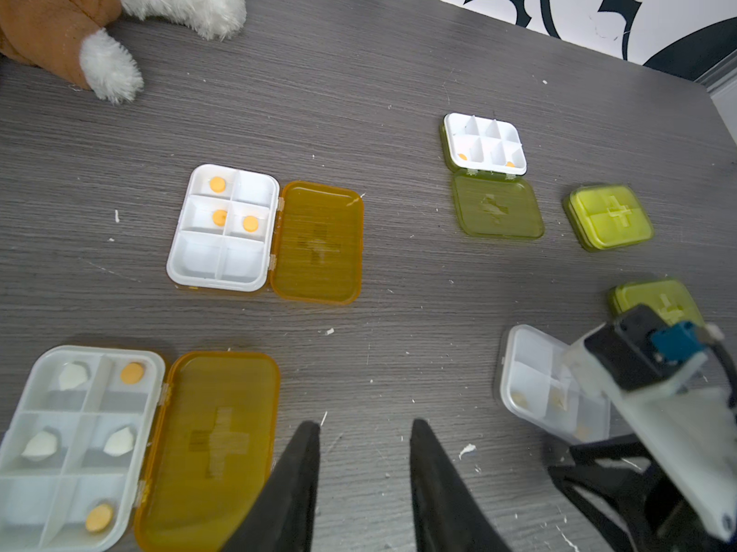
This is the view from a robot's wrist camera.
The surface at <205, 123> to the surface at <711, 104>, how far? Give it in inches. No need to be exact. Answer: Looks like 34 in.
The surface at <222, 164> to the surface at <271, 437>, how far? Give it in inches. No need to be exact. Answer: Looks like 8 in.
The surface at <579, 434> to the surface at <176, 45>, how far? Give it in inches. No need to be exact. Answer: Looks like 19 in.
